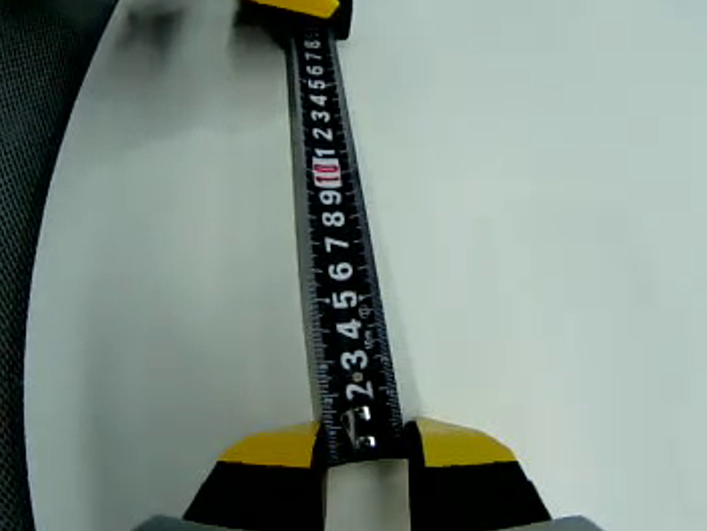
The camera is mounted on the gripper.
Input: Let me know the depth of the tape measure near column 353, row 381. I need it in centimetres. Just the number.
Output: 11.7
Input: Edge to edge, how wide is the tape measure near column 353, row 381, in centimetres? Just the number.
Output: 2.3
